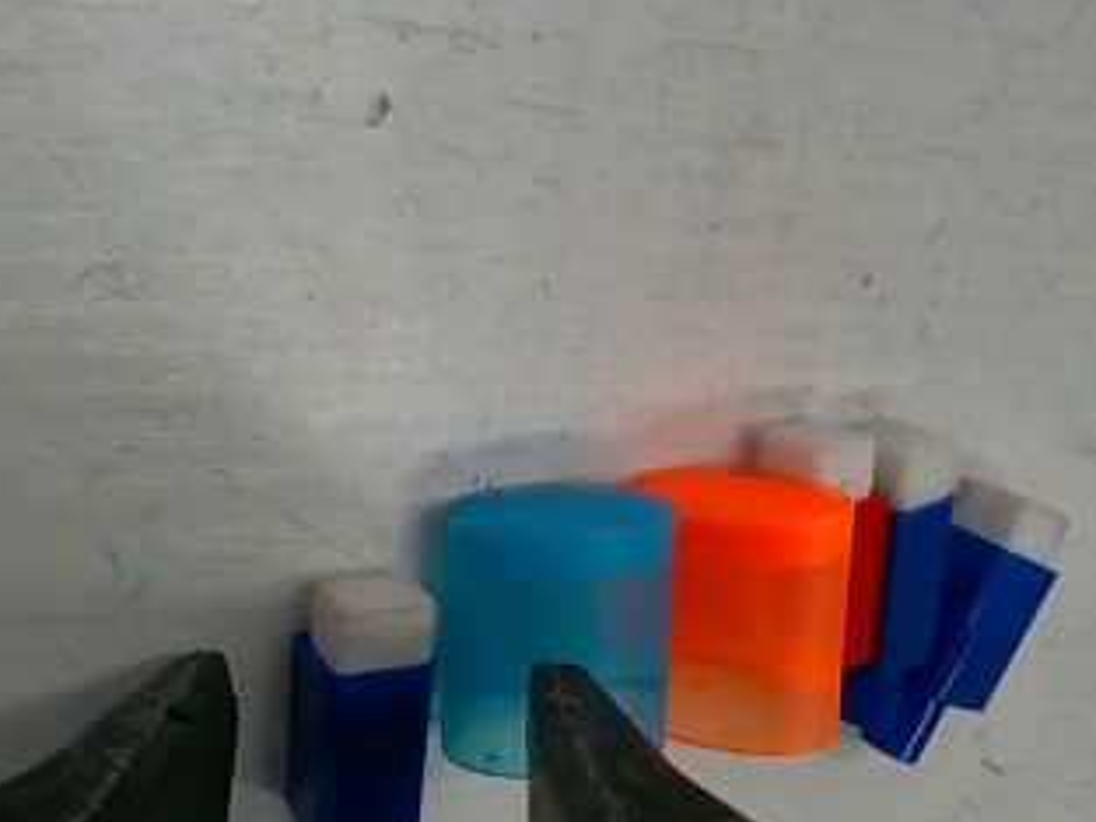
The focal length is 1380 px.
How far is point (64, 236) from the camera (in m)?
0.13
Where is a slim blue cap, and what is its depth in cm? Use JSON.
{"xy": [365, 753], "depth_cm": 15.0}
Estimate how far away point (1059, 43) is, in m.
0.17
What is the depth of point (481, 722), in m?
0.15
